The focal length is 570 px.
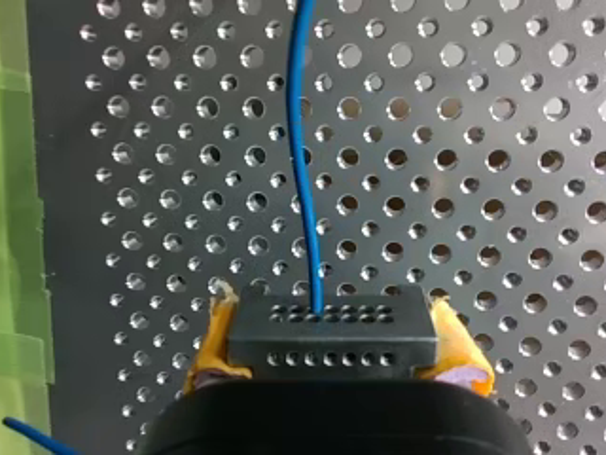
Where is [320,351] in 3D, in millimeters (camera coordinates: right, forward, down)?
(4, 111, 24)

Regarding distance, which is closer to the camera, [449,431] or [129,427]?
[449,431]

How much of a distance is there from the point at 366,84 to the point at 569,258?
0.11m

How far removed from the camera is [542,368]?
24.6cm

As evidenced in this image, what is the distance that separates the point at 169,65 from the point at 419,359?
0.18 metres

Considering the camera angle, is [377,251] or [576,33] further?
[377,251]

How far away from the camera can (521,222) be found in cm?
23.2

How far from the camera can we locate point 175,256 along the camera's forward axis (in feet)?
0.87

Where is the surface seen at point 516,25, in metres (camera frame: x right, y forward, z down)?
(0.080, 0.215, -0.076)

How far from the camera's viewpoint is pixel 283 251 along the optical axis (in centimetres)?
25.5

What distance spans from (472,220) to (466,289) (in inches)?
1.20

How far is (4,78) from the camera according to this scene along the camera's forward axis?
258 millimetres

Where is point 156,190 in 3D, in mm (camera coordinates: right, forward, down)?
(-66, 258, -16)

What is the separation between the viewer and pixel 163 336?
0.916ft

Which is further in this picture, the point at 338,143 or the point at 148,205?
the point at 148,205

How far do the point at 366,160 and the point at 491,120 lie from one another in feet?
0.17

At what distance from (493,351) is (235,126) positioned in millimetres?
149

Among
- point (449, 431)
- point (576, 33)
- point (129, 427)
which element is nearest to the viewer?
point (449, 431)

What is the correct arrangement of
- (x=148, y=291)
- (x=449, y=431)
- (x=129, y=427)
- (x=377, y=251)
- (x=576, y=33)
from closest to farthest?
(x=449, y=431)
(x=576, y=33)
(x=377, y=251)
(x=148, y=291)
(x=129, y=427)

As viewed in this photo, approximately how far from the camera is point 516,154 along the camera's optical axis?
8.91 inches

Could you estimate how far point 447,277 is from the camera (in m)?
0.24

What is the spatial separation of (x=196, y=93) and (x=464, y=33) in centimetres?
11.1

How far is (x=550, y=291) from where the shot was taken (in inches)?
9.33
